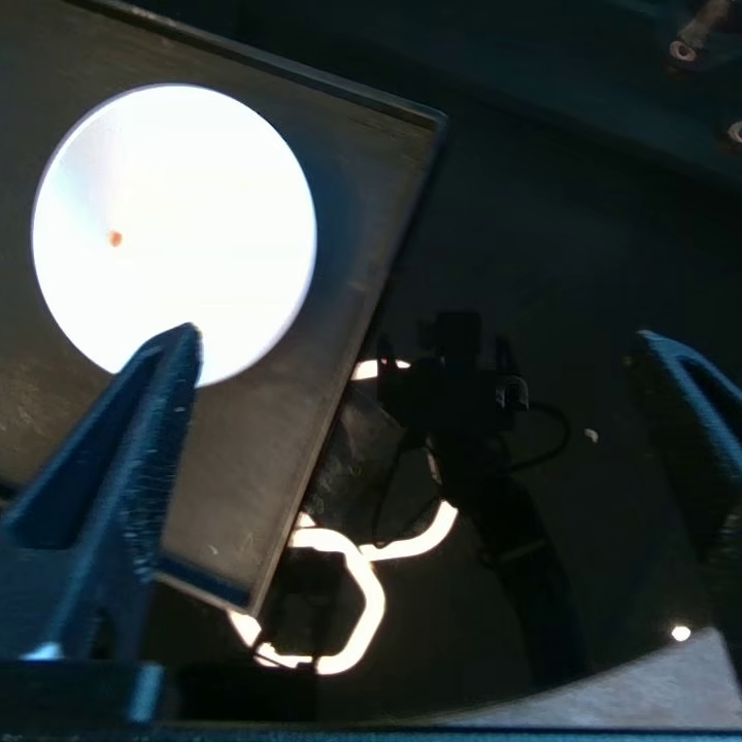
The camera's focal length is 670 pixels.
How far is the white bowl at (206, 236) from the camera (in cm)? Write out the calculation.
Physical size ~ 12.3 cm
Edges: (34, 212), (315, 252)
Apparent size = sqrt((315 - 34)**2 + (252 - 212)**2) = 284 px
Distance = focal length * physical size / apparent size = 670 * 12.3 / 284 = 29.0 cm
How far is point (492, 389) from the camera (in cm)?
30.6
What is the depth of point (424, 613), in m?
0.314
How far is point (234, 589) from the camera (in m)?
0.326
